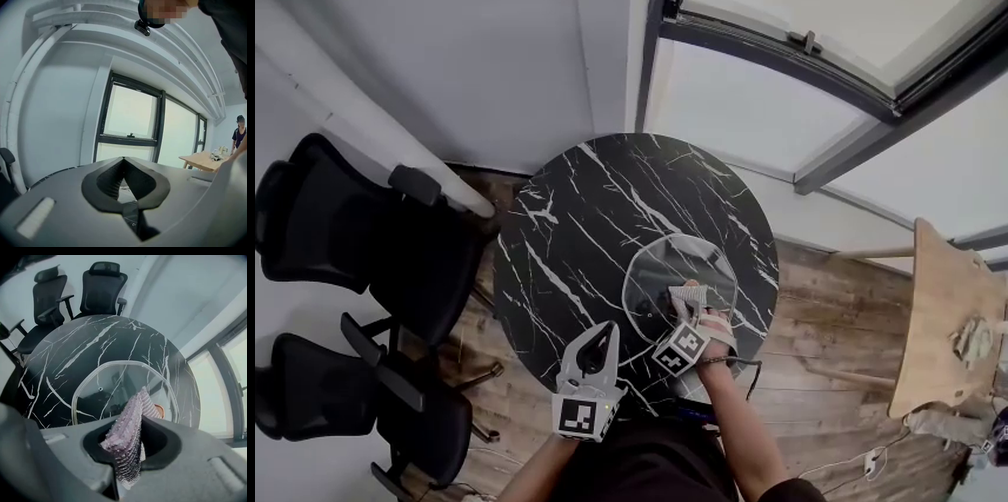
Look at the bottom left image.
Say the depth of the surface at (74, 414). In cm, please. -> Around 14.8 centimetres.
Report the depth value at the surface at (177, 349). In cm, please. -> Around 38.1 centimetres.
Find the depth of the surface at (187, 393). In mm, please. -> Around 245 millimetres.
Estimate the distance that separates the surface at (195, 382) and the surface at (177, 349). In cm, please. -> Around 23.9 centimetres.
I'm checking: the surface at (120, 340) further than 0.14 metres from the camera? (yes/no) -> Yes.
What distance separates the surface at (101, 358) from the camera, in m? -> Around 0.223 metres.
